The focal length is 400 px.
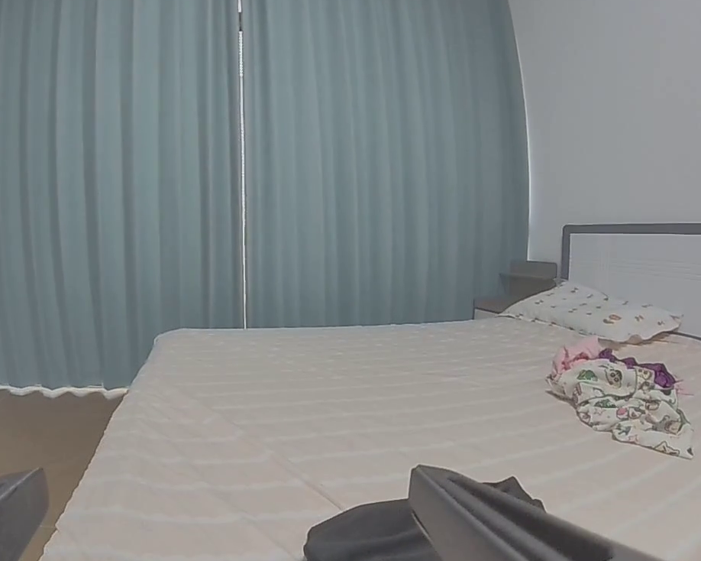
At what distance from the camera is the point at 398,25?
6.679 ft

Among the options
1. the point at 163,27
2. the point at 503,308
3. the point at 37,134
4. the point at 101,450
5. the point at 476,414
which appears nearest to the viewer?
the point at 101,450

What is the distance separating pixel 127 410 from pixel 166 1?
1980mm

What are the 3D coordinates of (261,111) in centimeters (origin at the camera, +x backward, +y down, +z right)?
(-182.8, -83.3, -40.2)

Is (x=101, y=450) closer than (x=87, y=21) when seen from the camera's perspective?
Yes

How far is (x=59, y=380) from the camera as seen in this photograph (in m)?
1.621

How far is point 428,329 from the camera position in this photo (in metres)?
1.718

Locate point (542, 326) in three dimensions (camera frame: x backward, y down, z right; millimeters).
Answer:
(-1728, 193, 840)

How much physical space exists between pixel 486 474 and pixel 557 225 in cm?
194.8

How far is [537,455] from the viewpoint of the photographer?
67.8 cm

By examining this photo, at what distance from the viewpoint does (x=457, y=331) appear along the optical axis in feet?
5.515

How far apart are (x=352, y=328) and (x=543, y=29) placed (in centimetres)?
201.8

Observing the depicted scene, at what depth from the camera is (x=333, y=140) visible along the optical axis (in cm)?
197.0

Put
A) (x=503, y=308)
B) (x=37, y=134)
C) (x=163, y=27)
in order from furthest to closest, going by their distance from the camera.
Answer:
(x=503, y=308), (x=163, y=27), (x=37, y=134)

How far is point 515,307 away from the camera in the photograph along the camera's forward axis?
1966 mm

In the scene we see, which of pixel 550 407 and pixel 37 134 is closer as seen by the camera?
pixel 550 407

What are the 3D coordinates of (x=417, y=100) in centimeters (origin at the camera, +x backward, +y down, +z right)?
(-210.2, -95.6, 39.6)

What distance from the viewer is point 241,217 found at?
6.071ft

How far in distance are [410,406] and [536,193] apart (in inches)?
75.36

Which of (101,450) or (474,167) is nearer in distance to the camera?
(101,450)

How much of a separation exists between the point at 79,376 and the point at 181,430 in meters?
1.453

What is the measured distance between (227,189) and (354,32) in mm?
1100

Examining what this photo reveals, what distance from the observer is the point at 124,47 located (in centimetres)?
156.6
